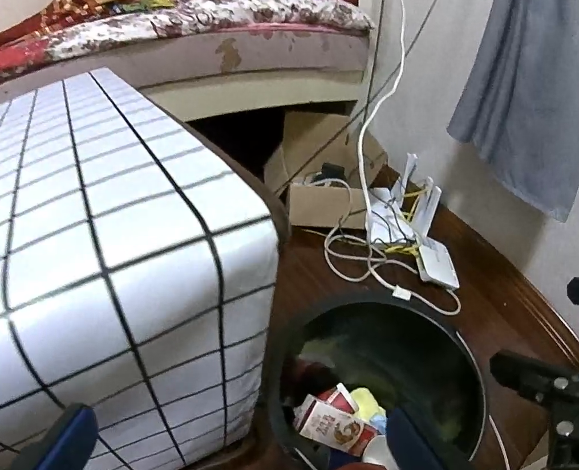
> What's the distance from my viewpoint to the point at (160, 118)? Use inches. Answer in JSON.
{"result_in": 10}
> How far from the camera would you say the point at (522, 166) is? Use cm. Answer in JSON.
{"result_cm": 52}
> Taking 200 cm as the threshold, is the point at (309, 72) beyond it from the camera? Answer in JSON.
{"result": false}
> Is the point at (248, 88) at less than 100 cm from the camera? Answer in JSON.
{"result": true}
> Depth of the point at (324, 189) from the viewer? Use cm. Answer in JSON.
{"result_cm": 82}
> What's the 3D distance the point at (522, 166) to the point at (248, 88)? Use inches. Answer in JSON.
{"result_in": 23}
